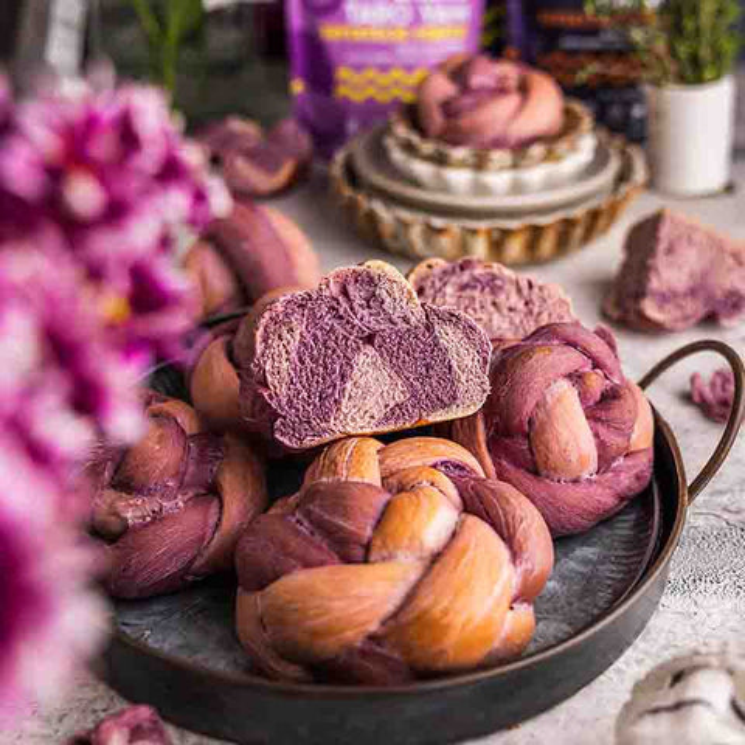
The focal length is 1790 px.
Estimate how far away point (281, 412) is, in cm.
66.5
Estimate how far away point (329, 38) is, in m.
1.129
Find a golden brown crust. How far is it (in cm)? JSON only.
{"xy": [391, 565], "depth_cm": 60.1}
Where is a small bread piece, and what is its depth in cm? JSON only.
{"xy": [359, 360], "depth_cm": 66.9}
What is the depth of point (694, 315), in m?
0.917
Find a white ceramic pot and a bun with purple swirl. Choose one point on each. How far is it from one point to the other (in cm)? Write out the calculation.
White ceramic pot: at (691, 137), depth ≈ 107.9 cm
Bun with purple swirl: at (564, 427), depth ≈ 67.6 cm
Difference across the image ≈ 20.2 cm
Depth difference = 107.9 - 67.6 = 40.3 cm
Straight-line distance = √(difference across the image² + depth difference²) = √(20.2² + 40.3²) = 45.1 cm
